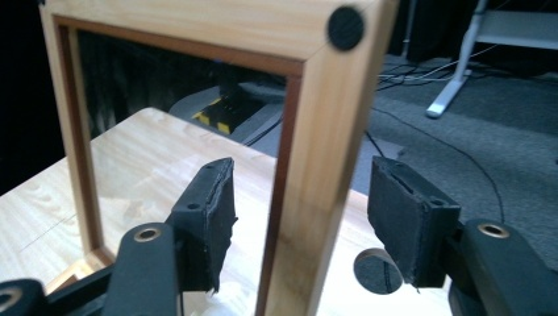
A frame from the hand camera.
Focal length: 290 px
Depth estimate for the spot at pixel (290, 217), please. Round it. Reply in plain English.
From the lens, the spot at pixel (290, 217) is about 9 centimetres away.

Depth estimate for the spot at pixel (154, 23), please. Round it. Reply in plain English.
From the lens, the spot at pixel (154, 23) is about 10 centimetres away.

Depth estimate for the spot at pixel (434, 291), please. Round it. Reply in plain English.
From the lens, the spot at pixel (434, 291) is about 28 centimetres away.

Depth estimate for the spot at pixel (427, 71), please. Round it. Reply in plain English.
From the lens, the spot at pixel (427, 71) is about 176 centimetres away.

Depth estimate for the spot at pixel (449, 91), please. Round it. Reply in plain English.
From the lens, the spot at pixel (449, 91) is about 153 centimetres away.

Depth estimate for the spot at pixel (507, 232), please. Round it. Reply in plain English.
From the lens, the spot at pixel (507, 232) is about 6 centimetres away.

